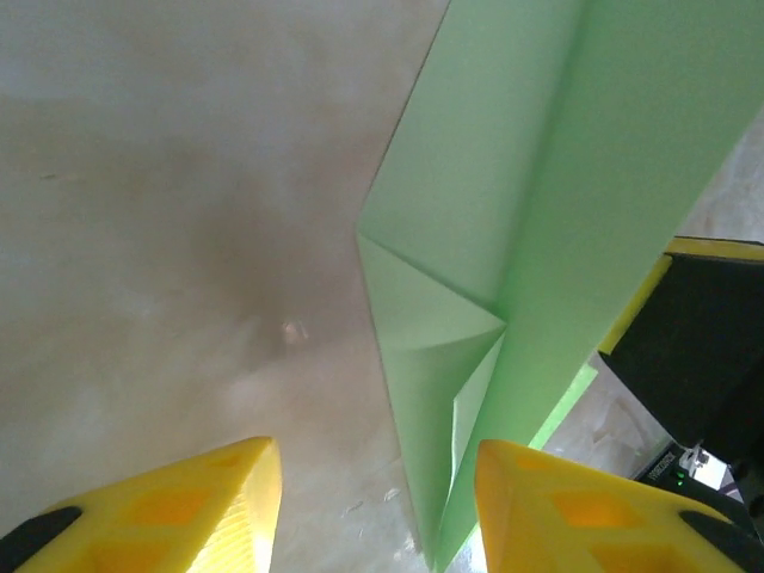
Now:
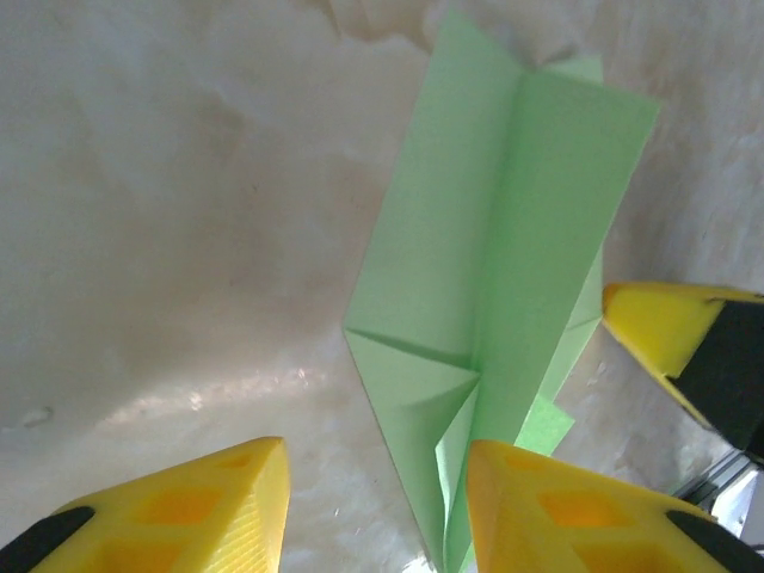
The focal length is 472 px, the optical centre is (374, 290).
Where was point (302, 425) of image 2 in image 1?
hidden
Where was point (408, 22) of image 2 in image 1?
out of view
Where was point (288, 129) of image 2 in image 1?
out of view
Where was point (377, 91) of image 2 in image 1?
out of view
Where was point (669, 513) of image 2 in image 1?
on the gripper
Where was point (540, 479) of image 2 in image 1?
on the gripper
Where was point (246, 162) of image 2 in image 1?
out of view
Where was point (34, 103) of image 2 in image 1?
out of view
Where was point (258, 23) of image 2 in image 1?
out of view
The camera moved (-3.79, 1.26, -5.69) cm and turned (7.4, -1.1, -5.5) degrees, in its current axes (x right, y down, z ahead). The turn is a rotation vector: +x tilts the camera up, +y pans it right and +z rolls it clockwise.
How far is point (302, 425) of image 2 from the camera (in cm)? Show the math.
In image 1: hidden, so can't triangulate
Estimated depth ≈ 13.8 cm
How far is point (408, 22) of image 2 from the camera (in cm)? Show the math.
In image 1: out of view, so can't triangulate
Estimated depth ≈ 12.6 cm
